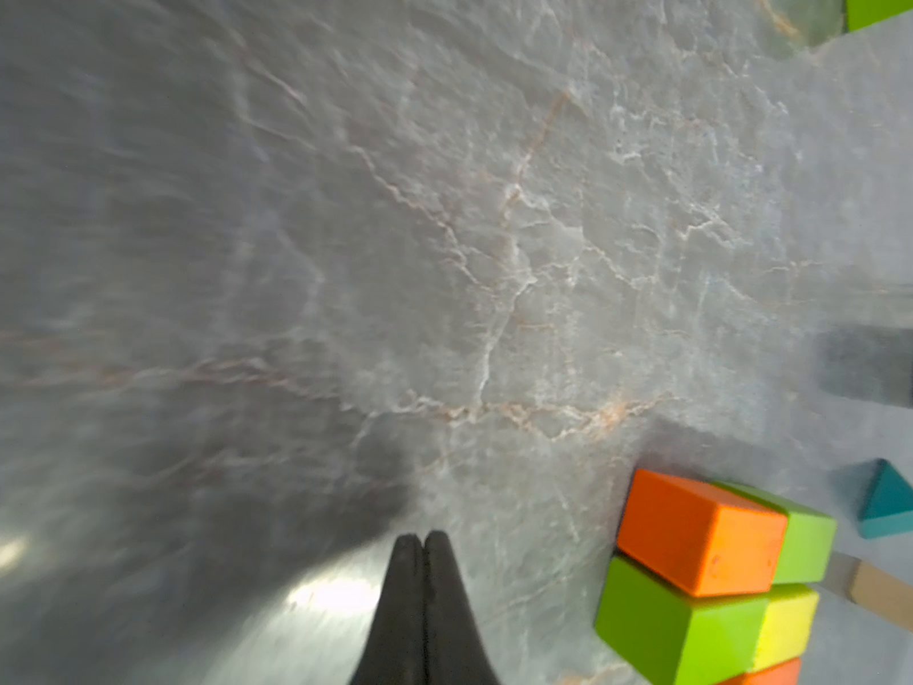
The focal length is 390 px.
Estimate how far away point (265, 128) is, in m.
0.080
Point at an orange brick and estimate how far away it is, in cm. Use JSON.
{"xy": [697, 534], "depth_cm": 12.8}
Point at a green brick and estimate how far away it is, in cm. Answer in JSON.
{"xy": [686, 640], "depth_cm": 12.6}
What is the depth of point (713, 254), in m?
0.160
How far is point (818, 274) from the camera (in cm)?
21.1
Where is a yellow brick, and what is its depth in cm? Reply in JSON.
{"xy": [788, 617], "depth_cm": 16.5}
